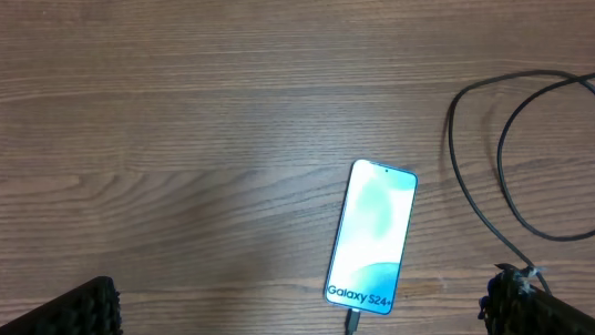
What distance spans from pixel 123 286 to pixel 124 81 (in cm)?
21.9

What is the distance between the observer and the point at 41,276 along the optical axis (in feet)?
1.179

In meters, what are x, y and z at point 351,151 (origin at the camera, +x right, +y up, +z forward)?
(0.061, 0.018, 0.410)

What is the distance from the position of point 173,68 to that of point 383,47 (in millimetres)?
245

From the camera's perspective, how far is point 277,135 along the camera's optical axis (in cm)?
40.3

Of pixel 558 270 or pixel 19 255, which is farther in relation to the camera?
pixel 558 270

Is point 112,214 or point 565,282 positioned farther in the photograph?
point 565,282

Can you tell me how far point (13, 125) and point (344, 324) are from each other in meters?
0.411

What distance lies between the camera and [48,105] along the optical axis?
1.248 ft

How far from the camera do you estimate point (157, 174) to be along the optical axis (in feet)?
1.261

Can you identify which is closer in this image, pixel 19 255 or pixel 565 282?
pixel 19 255

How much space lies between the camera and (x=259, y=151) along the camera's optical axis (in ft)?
1.309

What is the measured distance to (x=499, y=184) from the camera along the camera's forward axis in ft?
1.393

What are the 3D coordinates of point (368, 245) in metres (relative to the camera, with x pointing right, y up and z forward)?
(0.077, -0.085, 0.392)

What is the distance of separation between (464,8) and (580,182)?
25.4 centimetres

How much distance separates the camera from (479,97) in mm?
435

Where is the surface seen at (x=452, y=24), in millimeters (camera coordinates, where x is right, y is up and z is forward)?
(190, 174, 442)

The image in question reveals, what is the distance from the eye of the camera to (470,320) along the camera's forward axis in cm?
40.3

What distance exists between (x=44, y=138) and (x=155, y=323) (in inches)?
8.96

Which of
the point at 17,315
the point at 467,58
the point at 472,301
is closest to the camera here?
the point at 17,315

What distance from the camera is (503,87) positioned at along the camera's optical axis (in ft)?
1.442

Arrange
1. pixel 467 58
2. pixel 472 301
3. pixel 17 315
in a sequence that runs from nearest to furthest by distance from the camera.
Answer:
pixel 17 315, pixel 472 301, pixel 467 58

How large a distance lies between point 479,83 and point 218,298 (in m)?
0.390
